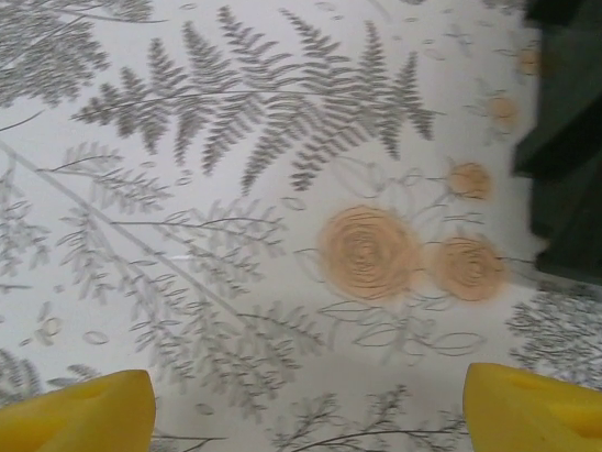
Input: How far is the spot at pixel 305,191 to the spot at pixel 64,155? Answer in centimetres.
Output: 10.2 centimetres
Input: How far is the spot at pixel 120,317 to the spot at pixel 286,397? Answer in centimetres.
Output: 6.7 centimetres
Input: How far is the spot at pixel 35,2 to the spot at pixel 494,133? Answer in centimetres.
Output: 22.6 centimetres
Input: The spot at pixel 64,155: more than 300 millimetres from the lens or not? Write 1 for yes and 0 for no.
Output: 0
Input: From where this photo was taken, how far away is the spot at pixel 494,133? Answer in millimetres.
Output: 196 millimetres
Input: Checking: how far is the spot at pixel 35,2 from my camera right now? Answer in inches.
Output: 8.0 inches
